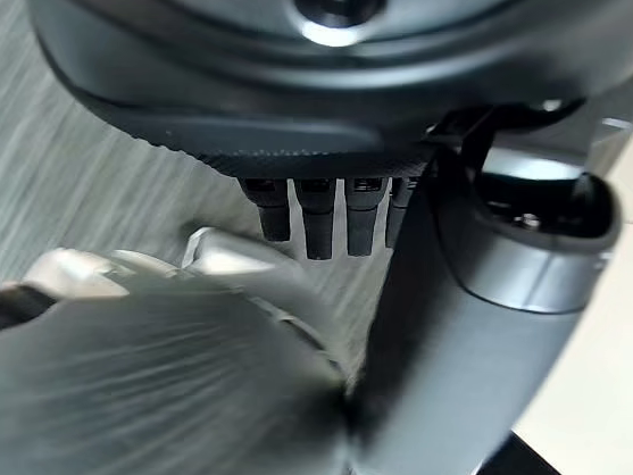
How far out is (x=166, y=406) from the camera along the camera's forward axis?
0.082 meters

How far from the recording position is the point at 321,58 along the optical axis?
0.050m

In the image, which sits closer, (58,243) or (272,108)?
(272,108)

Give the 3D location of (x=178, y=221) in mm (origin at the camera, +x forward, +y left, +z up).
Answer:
(632, 241, 29)

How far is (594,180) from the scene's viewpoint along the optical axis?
0.057m

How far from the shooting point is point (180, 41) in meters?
0.050

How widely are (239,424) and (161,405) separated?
19mm

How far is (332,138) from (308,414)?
0.250 feet

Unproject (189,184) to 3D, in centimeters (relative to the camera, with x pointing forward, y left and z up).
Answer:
(62.5, 22.0, 9.2)

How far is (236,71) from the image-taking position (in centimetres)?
5.2

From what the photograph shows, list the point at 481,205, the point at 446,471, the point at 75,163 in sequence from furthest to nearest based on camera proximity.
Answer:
the point at 75,163 > the point at 446,471 > the point at 481,205

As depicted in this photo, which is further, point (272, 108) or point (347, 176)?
point (347, 176)

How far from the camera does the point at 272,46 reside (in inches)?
1.95

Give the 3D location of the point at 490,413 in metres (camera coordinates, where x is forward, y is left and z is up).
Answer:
(0.072, -0.038, -0.039)

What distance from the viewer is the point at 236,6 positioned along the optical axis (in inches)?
1.83

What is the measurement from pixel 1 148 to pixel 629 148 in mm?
1130

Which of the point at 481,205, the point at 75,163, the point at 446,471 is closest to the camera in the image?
the point at 481,205

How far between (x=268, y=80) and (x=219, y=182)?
0.603 metres

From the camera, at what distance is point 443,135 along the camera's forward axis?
0.060 m

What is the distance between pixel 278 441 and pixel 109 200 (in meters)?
0.641

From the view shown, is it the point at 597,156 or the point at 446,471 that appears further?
the point at 597,156

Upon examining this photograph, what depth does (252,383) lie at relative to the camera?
0.324ft

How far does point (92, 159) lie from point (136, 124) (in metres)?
0.648
